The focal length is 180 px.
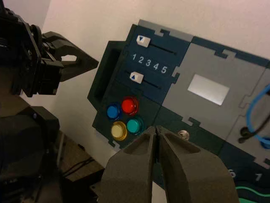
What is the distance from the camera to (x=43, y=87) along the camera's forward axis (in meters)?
0.19

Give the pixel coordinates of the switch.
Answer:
(183, 134)

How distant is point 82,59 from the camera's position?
282 millimetres

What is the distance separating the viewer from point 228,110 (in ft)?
0.74

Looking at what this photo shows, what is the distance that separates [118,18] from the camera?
433 millimetres

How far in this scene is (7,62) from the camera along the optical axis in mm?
216

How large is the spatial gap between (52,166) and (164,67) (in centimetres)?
31.5

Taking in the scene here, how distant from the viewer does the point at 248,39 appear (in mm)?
221

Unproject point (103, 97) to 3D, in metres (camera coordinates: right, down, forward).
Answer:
(-0.057, -0.008, 0.341)

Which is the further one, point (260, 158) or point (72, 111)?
point (72, 111)

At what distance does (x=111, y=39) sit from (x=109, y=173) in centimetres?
41.4

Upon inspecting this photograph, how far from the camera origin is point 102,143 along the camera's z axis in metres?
0.44

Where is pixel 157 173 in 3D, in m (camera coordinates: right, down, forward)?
(0.035, 0.111, 0.275)

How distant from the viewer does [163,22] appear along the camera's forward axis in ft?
0.95

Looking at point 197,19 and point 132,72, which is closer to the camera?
point 197,19

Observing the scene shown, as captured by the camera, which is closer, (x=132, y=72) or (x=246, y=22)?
(x=246, y=22)

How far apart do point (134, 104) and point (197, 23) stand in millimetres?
158

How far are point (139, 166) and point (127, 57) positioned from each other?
0.26 m
